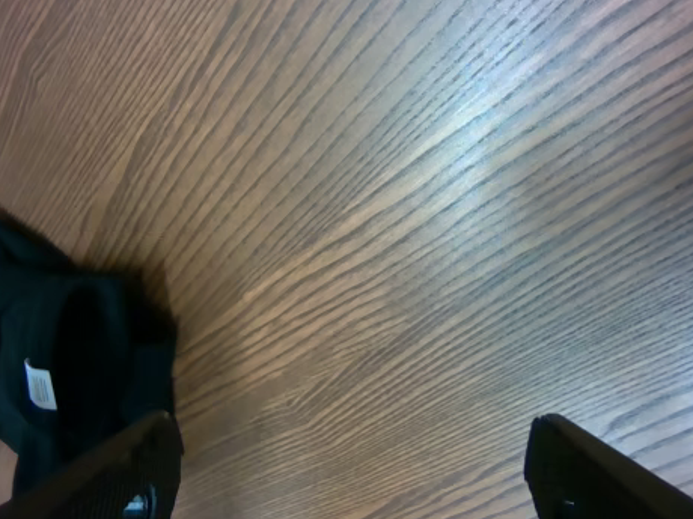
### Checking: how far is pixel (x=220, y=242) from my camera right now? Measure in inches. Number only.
12

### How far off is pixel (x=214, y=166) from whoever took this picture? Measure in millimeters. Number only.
293

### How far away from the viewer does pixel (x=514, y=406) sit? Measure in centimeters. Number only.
26

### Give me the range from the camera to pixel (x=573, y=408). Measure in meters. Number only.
0.25

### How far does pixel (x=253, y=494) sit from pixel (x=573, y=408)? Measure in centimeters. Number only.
25

